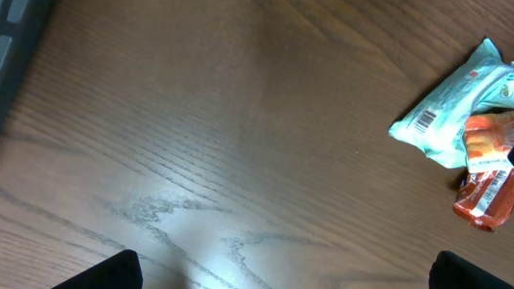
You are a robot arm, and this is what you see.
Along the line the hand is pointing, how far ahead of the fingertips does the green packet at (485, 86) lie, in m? Roughly 0.196 m
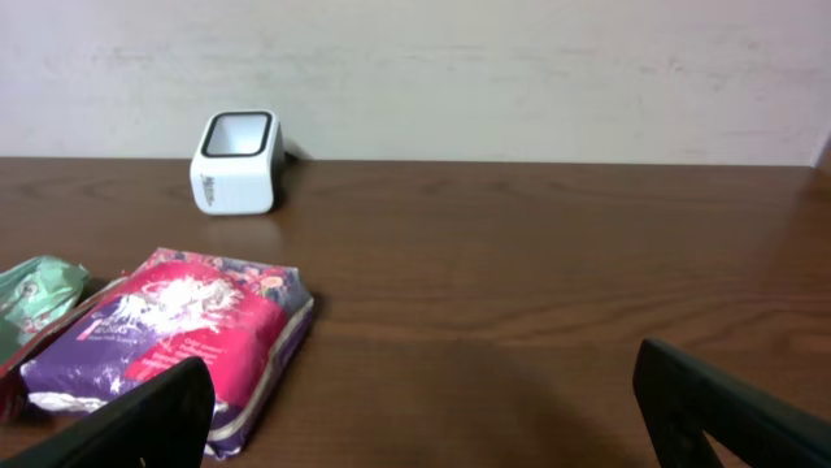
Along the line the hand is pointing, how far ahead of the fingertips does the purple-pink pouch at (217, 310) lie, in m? Roughly 0.145 m
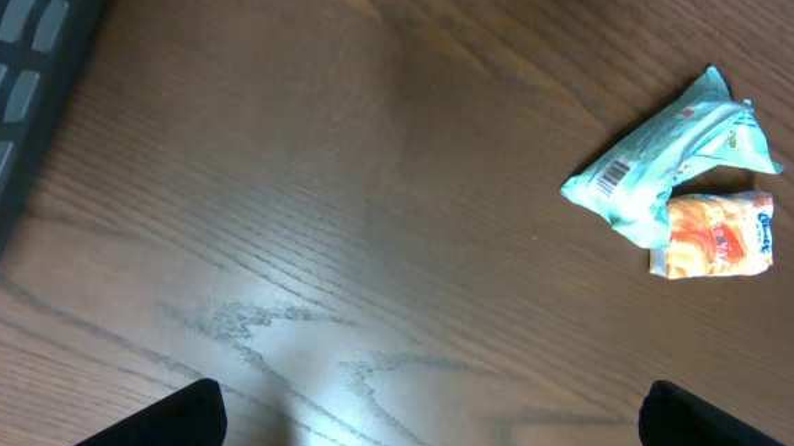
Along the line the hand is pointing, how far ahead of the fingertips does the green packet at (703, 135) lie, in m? Roughly 0.193 m
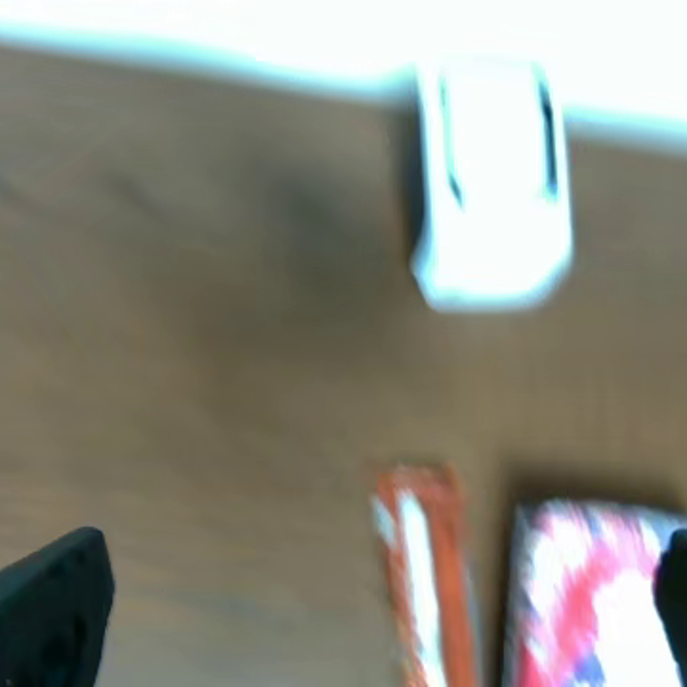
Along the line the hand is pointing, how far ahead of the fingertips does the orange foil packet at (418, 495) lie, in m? Roughly 0.214 m
